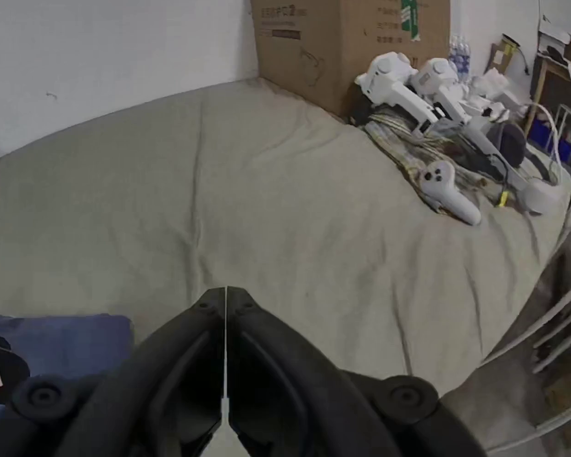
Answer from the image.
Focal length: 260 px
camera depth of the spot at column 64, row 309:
25 cm
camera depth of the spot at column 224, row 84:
96 cm
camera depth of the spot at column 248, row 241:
35 cm
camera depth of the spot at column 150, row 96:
88 cm
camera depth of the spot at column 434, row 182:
40 cm
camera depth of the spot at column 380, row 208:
39 cm
